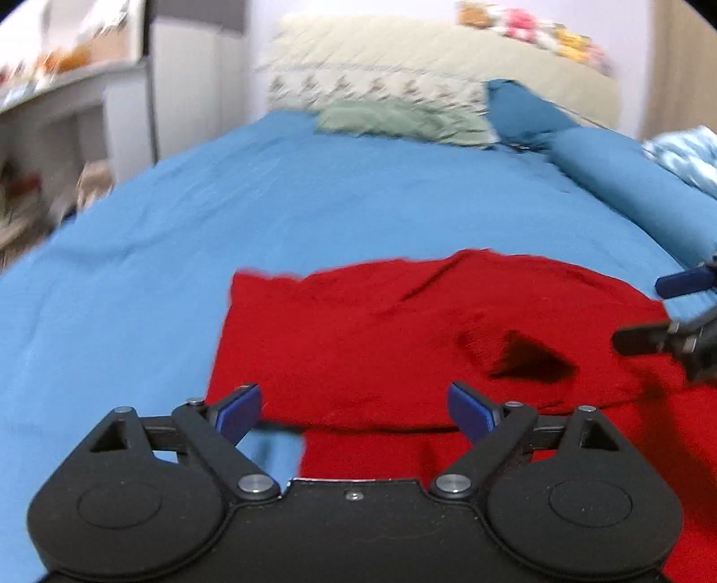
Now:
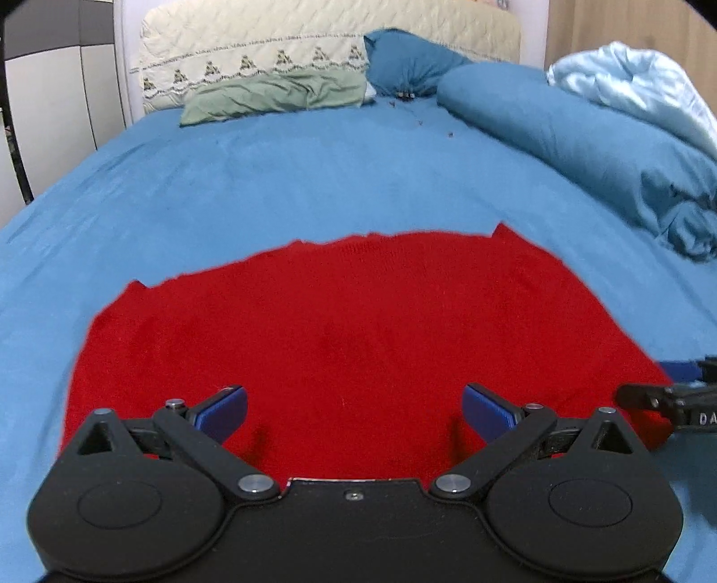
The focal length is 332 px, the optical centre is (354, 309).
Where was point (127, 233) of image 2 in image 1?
[320, 207]
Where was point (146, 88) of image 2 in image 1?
[275, 86]
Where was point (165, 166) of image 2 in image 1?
[325, 162]
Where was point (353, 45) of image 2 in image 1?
[476, 89]
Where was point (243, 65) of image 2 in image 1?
[374, 87]
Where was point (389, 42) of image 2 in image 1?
[507, 92]
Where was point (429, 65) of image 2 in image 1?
[542, 122]
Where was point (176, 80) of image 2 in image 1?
[307, 85]
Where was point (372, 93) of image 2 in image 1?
[495, 140]
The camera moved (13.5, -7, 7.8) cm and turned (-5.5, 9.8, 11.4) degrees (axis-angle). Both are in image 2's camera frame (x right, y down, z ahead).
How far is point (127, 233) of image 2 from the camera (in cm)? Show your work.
Same point in image 1: (320, 207)
Lens distortion: too large to triangulate
Depth ≈ 34.4 cm
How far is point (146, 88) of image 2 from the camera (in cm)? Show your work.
Same point in image 1: (275, 86)
Lens distortion: too large to triangulate
Depth ≈ 104.2 cm
